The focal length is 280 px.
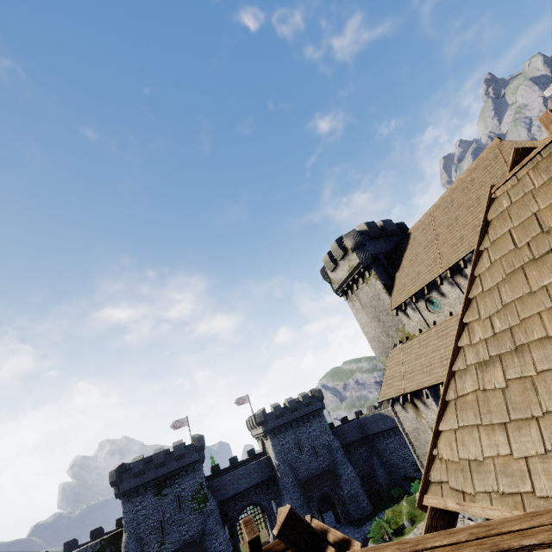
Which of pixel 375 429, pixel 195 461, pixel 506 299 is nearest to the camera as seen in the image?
pixel 506 299

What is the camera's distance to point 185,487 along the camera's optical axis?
36.2 m

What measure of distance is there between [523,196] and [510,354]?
2.02 m

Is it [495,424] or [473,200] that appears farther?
[473,200]

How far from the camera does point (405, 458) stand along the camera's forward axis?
41.8 metres

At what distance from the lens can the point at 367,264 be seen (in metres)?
25.5

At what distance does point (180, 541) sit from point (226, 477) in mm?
8429

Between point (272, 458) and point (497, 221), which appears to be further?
point (272, 458)

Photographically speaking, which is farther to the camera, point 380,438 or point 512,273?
point 380,438

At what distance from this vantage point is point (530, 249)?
3.18 meters

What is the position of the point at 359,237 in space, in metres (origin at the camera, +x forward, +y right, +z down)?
(25.95, 7.83, -3.61)

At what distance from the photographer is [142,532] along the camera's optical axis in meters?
33.1

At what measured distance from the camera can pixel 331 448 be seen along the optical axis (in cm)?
4256

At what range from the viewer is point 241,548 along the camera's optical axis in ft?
158

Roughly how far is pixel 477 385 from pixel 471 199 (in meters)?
19.1

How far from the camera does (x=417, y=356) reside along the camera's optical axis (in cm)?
1962

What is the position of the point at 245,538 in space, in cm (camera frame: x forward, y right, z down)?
(324, -36, 308)

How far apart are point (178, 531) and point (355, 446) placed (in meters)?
27.8

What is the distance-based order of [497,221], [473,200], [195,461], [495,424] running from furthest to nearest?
[195,461] > [473,200] > [497,221] > [495,424]

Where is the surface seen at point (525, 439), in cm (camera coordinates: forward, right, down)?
(261, 236, 154)

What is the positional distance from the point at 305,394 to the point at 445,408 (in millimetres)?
45314

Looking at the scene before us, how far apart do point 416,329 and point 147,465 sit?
37.4m

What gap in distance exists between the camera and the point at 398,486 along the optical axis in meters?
42.0
